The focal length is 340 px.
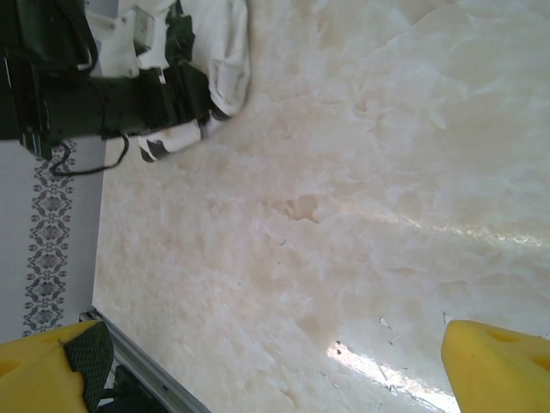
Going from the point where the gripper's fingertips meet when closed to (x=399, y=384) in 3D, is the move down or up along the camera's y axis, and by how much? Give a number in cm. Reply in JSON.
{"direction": "down", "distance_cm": 10.3}

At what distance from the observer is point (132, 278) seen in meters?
0.58

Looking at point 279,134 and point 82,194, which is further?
point 82,194

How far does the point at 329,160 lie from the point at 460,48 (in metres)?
0.13

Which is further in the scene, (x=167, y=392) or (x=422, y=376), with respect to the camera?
(x=167, y=392)

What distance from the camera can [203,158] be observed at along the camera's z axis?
1.486ft

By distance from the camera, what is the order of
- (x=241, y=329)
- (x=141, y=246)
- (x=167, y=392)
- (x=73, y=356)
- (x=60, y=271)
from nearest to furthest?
(x=73, y=356) < (x=241, y=329) < (x=167, y=392) < (x=141, y=246) < (x=60, y=271)

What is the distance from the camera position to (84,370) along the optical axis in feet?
0.27

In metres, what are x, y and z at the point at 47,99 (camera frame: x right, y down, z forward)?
(-0.183, -0.089, 0.270)

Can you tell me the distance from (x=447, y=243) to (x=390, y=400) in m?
0.14

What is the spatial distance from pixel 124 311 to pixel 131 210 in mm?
183

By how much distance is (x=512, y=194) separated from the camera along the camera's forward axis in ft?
0.73

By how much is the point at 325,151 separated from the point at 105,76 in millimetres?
253

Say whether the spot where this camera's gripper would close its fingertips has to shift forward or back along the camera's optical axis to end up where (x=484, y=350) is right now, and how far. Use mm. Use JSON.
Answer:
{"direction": "back", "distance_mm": 17}

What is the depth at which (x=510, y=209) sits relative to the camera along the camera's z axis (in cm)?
22.2

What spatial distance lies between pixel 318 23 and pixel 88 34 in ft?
0.69

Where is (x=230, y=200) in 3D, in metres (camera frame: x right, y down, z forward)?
(-0.054, -0.012, 0.411)

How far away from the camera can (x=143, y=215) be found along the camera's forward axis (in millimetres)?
560

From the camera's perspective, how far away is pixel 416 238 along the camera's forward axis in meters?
0.26

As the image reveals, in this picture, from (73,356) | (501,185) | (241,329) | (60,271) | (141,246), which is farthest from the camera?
(60,271)

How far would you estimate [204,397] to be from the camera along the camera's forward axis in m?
0.44

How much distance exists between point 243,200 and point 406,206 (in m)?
0.19

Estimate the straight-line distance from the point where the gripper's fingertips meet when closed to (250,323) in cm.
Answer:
30.5

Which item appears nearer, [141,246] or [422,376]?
[422,376]

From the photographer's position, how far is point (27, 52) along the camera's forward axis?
25.5 cm

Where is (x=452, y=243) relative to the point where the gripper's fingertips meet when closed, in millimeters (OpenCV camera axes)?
(129, -11, 152)

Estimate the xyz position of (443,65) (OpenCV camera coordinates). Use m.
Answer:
(0.127, -0.109, 0.253)
